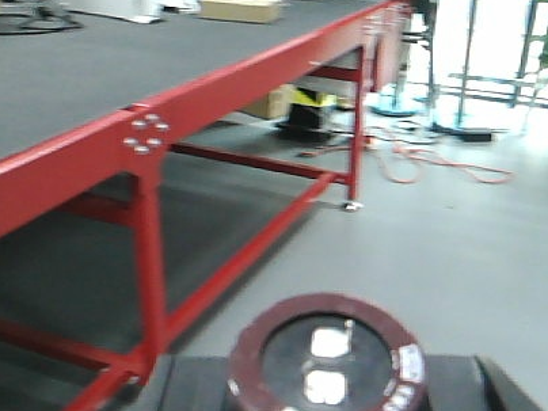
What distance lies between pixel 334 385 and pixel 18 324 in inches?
73.42

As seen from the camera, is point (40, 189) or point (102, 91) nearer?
point (40, 189)

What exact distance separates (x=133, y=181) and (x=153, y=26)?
2.880ft

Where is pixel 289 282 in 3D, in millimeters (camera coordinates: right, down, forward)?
(51, 245, 2133)

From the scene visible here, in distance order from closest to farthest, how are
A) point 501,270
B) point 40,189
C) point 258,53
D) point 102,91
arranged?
point 40,189 < point 102,91 < point 258,53 < point 501,270

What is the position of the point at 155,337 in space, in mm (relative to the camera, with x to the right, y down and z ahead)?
(-261, 293, 1518)

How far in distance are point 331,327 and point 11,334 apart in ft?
6.038

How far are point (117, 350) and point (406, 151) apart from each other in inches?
70.03

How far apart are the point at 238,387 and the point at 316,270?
6.954 ft

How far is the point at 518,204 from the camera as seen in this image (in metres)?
2.629

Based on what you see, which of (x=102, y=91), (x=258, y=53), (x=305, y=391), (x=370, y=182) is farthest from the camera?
(x=370, y=182)

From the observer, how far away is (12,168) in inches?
40.99

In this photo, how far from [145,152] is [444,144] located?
2.185m

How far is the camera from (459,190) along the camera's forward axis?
9.053ft

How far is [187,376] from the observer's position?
10.4cm

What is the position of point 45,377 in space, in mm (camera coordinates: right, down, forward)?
(-574, 437, 1756)

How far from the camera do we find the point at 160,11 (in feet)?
7.478

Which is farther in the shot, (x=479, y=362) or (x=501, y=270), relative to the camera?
(x=501, y=270)

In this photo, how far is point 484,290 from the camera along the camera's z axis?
6.763ft

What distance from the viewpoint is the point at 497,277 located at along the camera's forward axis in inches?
84.04

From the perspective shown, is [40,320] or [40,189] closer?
[40,189]

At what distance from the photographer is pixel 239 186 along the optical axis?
2.832 m

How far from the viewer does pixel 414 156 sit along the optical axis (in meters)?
3.086
